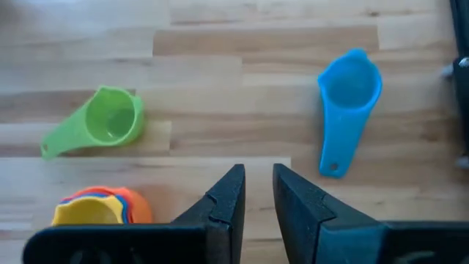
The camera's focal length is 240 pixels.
If a push sent the green cup at (105,125) sliding away from the blue measuring cup at (349,81), which direction would it head from the camera's viewpoint, left or right?
Answer: Left
If the green cup at (105,125) were pushed a little toward the right edge of the frame, would it get farther from the centre?
Answer: No
Tearing strips off a print of this image starting at its bottom, which of the blue measuring cup at (349,81) or the green cup at (105,125) is torn away first?
Answer: The green cup
If a right-to-left scan line sweeps across the photo, does it pass the gripper before or after the blue measuring cup at (349,81)?
Answer: After
